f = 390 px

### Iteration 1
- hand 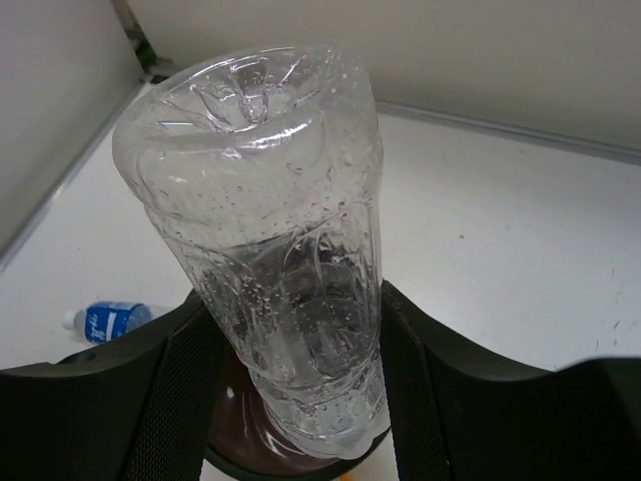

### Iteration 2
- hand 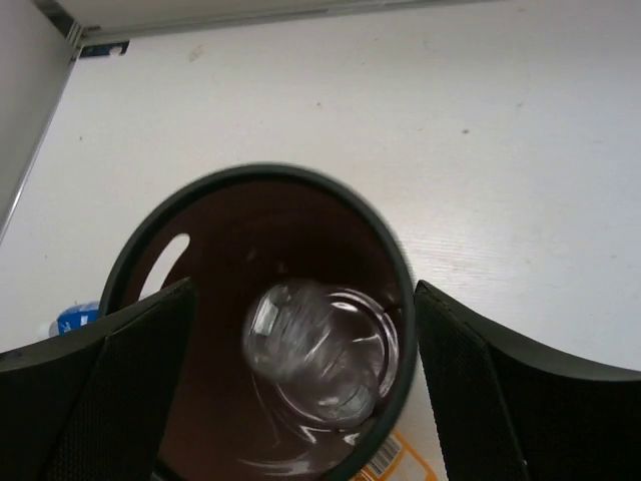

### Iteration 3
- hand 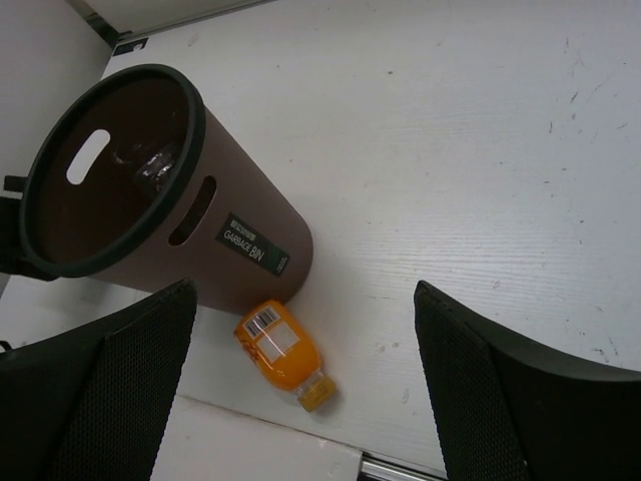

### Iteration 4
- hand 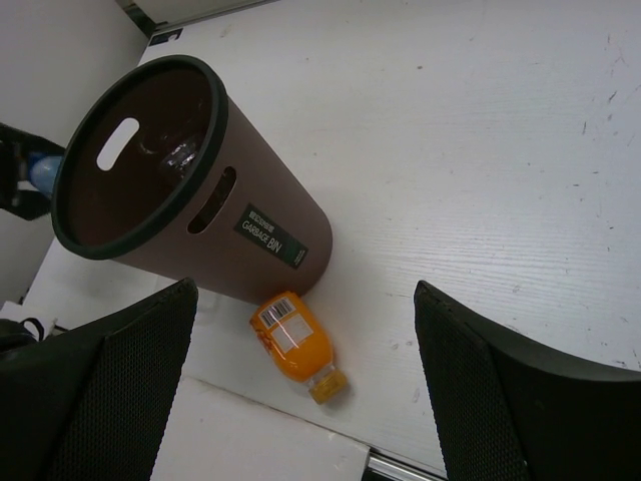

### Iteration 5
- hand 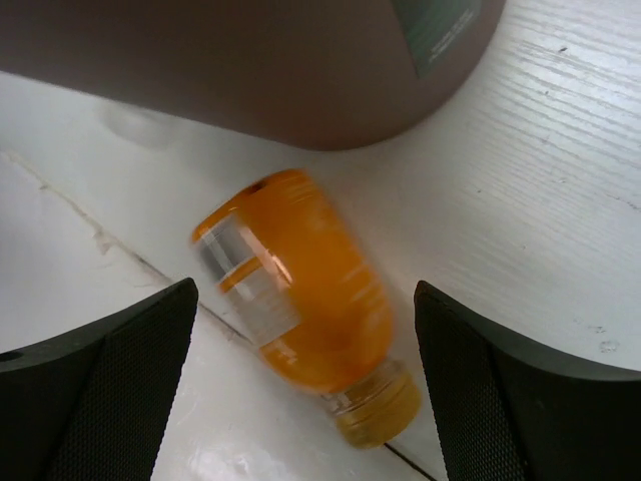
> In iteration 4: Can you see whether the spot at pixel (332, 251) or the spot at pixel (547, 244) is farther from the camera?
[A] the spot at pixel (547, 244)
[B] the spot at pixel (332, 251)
[B] the spot at pixel (332, 251)
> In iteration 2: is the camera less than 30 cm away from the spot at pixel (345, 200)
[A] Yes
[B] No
[A] Yes
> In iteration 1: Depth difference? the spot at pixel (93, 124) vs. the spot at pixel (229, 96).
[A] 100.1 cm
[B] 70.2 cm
[B] 70.2 cm
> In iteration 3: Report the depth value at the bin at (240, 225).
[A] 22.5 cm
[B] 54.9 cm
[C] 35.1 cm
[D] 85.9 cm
[C] 35.1 cm
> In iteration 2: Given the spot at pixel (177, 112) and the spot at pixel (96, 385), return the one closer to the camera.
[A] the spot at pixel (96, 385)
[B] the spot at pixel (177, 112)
[A] the spot at pixel (96, 385)
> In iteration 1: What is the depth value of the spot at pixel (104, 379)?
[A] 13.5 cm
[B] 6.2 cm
[B] 6.2 cm
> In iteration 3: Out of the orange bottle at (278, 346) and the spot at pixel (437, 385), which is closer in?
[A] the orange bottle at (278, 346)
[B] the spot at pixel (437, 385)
[B] the spot at pixel (437, 385)
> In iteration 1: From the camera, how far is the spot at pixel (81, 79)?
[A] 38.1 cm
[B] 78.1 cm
[B] 78.1 cm
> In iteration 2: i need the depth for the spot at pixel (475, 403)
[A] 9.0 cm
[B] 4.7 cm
[A] 9.0 cm
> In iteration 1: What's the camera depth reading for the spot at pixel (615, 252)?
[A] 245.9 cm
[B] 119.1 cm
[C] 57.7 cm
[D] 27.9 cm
[C] 57.7 cm
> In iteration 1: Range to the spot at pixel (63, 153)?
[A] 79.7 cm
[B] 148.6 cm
[A] 79.7 cm
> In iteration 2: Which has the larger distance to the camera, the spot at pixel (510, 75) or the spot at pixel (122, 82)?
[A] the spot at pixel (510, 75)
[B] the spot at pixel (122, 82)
[B] the spot at pixel (122, 82)
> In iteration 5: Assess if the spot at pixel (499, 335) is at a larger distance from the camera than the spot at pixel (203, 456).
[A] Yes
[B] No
[B] No
